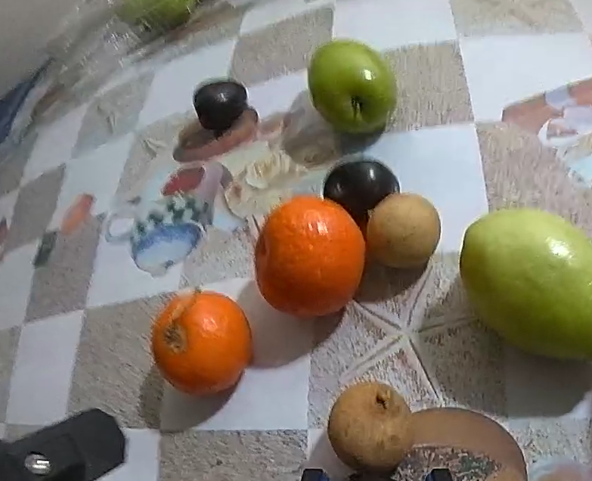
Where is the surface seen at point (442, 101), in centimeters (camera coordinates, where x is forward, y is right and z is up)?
(19.5, 6.2, 6.5)

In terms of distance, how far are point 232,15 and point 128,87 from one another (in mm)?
91

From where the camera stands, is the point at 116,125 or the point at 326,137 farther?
the point at 116,125

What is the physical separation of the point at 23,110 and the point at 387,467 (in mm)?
540

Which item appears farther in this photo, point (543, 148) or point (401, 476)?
point (543, 148)

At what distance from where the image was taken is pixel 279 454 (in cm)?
14.6

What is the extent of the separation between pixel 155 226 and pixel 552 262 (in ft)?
0.612

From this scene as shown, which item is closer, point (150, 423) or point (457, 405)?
point (457, 405)

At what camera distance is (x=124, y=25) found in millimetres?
365

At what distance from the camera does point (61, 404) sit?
0.679 feet

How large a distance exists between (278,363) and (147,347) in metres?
0.069

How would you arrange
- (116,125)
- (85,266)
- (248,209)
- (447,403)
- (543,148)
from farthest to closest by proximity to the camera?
(116,125), (85,266), (248,209), (543,148), (447,403)

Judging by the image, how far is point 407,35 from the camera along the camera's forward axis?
0.748ft

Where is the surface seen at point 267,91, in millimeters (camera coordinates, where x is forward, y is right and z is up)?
(249, -18, 83)

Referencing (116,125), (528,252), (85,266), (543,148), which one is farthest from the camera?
(116,125)

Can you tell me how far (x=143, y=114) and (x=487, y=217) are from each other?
247 mm

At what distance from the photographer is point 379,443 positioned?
115mm

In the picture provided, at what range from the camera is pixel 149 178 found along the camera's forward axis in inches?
10.11

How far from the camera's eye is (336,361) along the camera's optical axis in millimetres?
155

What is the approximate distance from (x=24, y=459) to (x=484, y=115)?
200 mm

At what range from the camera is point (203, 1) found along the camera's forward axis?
1.188 feet

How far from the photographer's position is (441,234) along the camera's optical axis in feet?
0.534

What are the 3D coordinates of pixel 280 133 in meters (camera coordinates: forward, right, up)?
(0.227, -0.008, 0.053)
